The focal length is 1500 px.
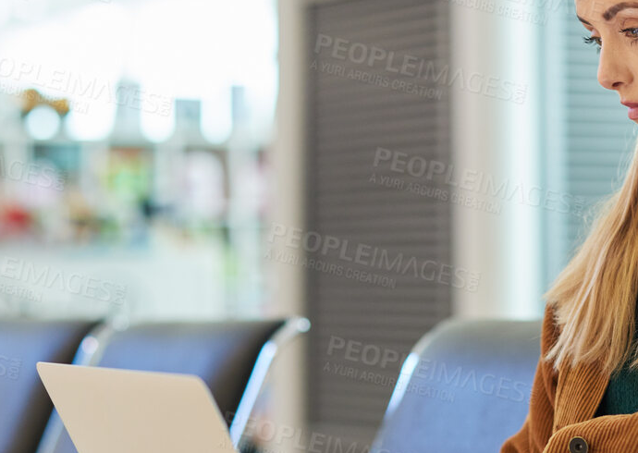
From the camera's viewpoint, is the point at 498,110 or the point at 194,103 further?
the point at 194,103

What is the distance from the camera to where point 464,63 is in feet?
13.5

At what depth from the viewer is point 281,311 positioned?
4840mm

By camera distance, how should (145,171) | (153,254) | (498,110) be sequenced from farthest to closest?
(145,171), (153,254), (498,110)

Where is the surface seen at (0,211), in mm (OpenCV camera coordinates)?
(-1427, -67, 6760)

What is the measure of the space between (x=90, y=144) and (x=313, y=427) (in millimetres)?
4311

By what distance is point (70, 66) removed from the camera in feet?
45.7

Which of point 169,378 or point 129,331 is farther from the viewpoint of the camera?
point 129,331

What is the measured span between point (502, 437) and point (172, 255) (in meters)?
5.29

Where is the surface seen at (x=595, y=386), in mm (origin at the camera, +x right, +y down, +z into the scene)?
(262, 152, 1408)

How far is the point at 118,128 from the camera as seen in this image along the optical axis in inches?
337

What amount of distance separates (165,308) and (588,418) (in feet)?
18.2

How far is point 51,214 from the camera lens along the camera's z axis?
7014 mm

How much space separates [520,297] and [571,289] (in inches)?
100

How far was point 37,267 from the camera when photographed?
6675mm

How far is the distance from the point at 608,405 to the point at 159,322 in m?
1.13

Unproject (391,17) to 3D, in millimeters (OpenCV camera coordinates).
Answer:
(213, -612, 4409)

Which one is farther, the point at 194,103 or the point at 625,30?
the point at 194,103

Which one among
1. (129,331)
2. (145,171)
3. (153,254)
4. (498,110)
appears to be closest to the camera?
(129,331)

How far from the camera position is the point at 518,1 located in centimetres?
407

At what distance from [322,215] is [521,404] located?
2892 millimetres

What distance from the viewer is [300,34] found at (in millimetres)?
4672

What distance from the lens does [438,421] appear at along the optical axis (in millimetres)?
1828
